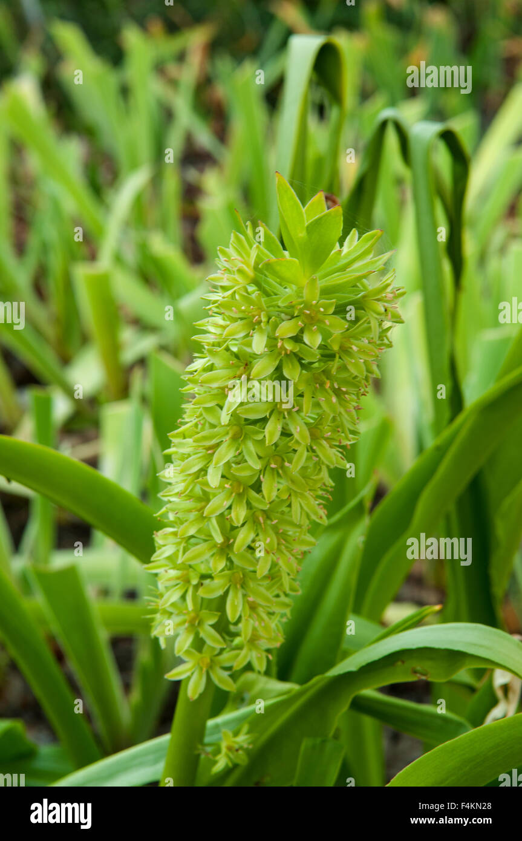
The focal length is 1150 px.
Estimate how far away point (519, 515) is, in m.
0.628
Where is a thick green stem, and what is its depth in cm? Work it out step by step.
Position in the image: (187, 736)
Edges: (175, 785), (207, 674)
Size in the image = √((207 - 175)² + (785 - 674)²) = 116 px
Actual size ≈ 5.3 cm
Depth = focal length × actual size / size in the image = 1150 × 5.3 / 116 = 52.5 cm
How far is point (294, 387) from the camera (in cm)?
44.6
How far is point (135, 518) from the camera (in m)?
0.557
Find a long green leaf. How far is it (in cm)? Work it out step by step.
Position in the image: (86, 650)
Edges: (55, 569), (123, 744)
Size in the image = √((123 - 55)² + (744 - 569)²) = 188 px
Actual size ≈ 11.4 cm
Depth = focal length × actual size / size in the image = 1150 × 11.4 / 188 = 69.7 cm
